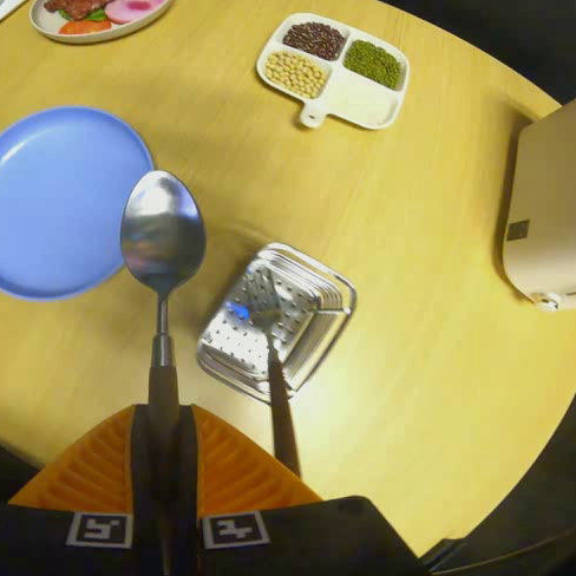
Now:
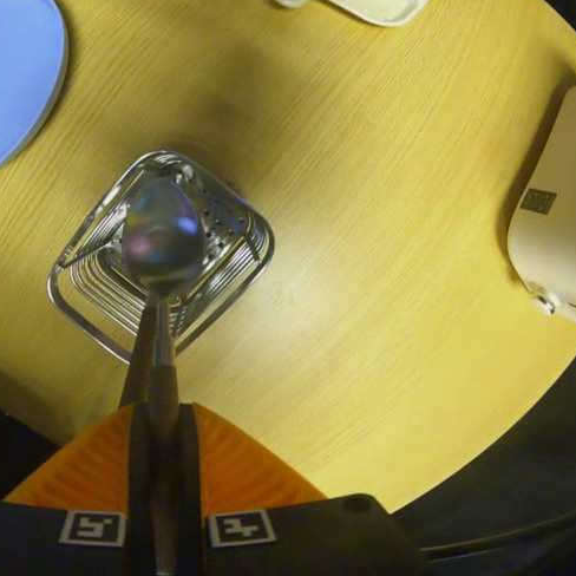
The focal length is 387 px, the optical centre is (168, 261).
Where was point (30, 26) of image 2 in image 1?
[110, 153]
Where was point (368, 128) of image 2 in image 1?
[384, 214]
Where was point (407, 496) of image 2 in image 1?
[488, 509]
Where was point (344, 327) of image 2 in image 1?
[403, 370]
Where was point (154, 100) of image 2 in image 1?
[226, 216]
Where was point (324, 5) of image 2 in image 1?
[334, 120]
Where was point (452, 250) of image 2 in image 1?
[467, 291]
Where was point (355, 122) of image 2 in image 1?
[374, 211]
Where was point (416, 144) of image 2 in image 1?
[419, 218]
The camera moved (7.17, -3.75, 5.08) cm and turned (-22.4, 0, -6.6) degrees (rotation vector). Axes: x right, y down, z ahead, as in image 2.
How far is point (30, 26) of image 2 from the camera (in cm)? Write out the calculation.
Same point in image 1: (110, 153)
Lens distortion: too large to triangulate
Depth by eye ≈ 23.0 cm
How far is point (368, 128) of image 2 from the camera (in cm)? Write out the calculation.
Same point in image 1: (384, 214)
Lens distortion: too large to triangulate
Depth by eye ≈ 22.1 cm
